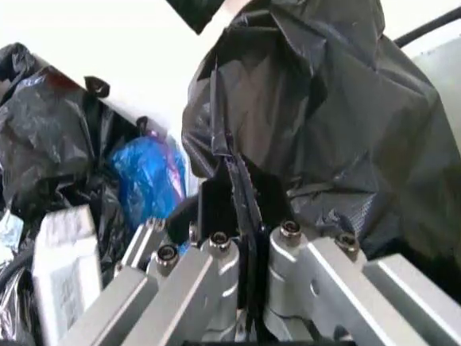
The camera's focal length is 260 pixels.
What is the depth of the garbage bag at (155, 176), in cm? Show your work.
Actual span ≈ 16.0 cm
Edges: (120, 190), (184, 166)
Span in pixels = √((184 - 120)² + (190 - 166)²) = 68 px
Distance from the camera = focal length × actual span / span in pixels = 260 × 16.0 / 68 = 61.2 cm
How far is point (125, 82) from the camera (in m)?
0.623
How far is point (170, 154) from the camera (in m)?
0.634
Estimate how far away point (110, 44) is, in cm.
54.3
